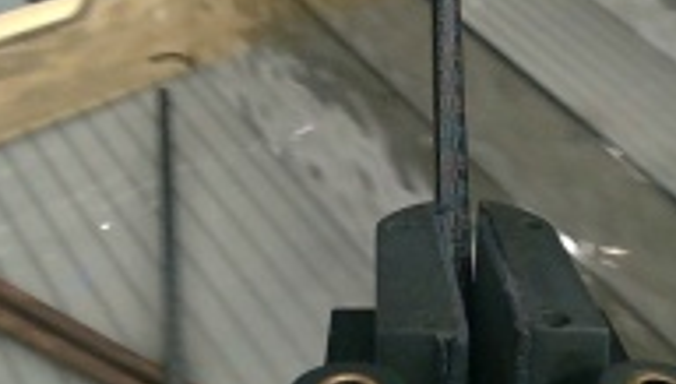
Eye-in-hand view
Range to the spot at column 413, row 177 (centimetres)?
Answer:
21.5 cm
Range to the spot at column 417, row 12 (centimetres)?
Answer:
23.8 cm
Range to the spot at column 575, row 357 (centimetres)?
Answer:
7.5 cm
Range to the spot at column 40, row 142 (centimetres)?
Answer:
28.1 cm
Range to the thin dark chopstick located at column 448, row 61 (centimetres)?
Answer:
12.4 cm
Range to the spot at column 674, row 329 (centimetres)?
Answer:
20.3 cm
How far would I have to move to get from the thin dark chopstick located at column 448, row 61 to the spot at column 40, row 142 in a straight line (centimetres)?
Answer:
20.0 cm
